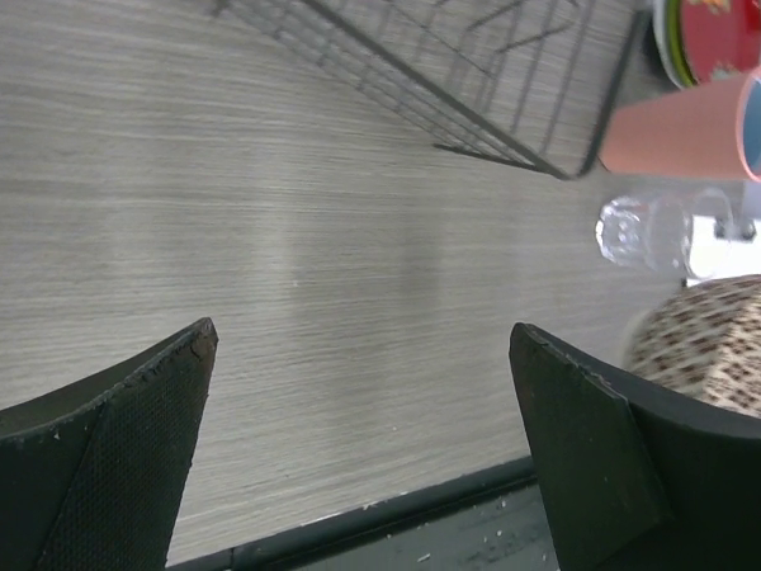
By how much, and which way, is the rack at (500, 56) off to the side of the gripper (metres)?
0.104m right
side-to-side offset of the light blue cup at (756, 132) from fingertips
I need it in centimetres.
32.1cm right
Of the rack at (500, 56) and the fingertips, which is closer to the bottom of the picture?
the fingertips
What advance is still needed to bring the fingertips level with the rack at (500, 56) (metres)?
0.305m
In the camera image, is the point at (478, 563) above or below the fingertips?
below
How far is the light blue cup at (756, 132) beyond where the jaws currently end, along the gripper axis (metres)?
0.267m
